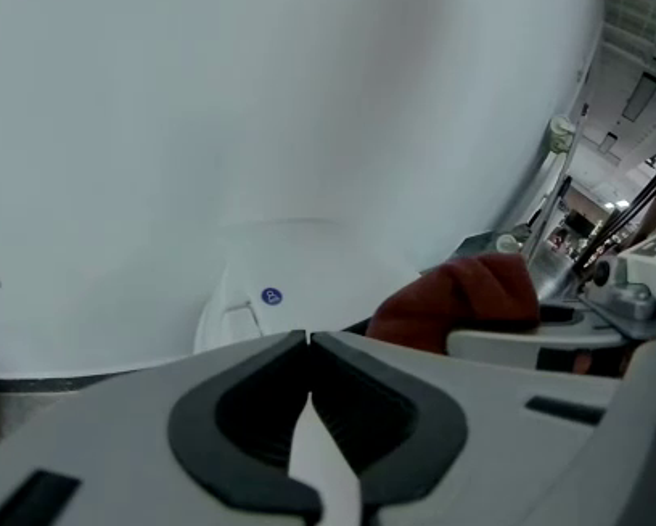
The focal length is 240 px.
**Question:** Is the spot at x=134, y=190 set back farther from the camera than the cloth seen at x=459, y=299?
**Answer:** Yes

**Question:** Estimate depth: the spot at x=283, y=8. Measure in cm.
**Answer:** 16.5 cm

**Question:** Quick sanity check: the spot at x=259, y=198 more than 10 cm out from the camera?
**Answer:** Yes

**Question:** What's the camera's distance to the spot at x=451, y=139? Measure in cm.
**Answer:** 51.5 cm

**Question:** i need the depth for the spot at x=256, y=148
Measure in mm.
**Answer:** 276 mm

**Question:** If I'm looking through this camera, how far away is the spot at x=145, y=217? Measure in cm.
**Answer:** 25.2 cm

